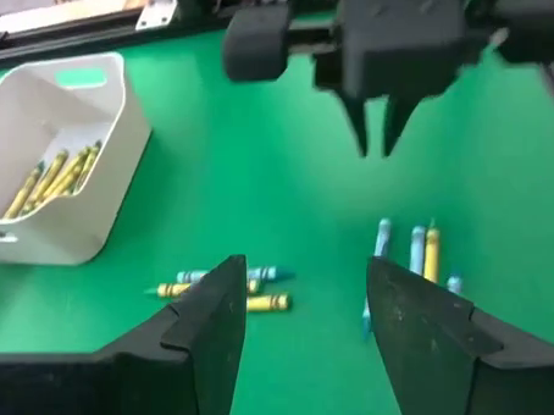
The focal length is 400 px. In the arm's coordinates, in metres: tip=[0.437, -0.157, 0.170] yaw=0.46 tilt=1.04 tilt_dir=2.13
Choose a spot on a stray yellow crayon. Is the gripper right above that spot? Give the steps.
Stray yellow crayon: pixel (266, 303)
Where the gripper would land: (334, 410)
Gap right in the picture ≈ -0.041 m
Gap up in the picture ≈ 0.068 m
Picture right, in the arm's axes = (cos(yaw), sin(yaw)) = (cos(0.46), sin(0.46)) = (0.896, 0.444)
Picture up, in the arm's axes = (-sin(yaw), cos(yaw)) = (-0.444, 0.896)
Move = gap right * picture right + gap up * picture up = -0.041 * (0.896, 0.444) + 0.068 * (-0.444, 0.896) = (-0.067, 0.043) m
Target = tip + move = (0.437, -0.157) + (-0.067, 0.043) = (0.370, -0.114) m
Distance to move = sqrt((-0.067)^2 + 0.043^2) = 0.080 m
Lined up (within 0.02 m)? 0.080 >= 0.02, so no
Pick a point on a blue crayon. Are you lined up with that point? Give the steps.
Blue crayon: pixel (419, 231)
Where the gripper would land: (334, 410)
Gap right in the picture ≈ 0.073 m
Gap up in the picture ≈ 0.113 m
Picture right, in the arm's axes = (cos(yaw), sin(yaw)) = (cos(0.46), sin(0.46)) = (0.896, 0.444)
Picture up, in the arm's axes = (-sin(yaw), cos(yaw)) = (-0.444, 0.896)
Move = gap right * picture right + gap up * picture up = 0.073 * (0.896, 0.444) + 0.113 * (-0.444, 0.896) = (0.015, 0.134) m
Target = tip + move = (0.437, -0.157) + (0.015, 0.134) = (0.452, -0.023) m
Distance to move = sqrt(0.015^2 + 0.134^2) = 0.135 m
Lined up (within 0.02 m)? 0.135 >= 0.02, so no
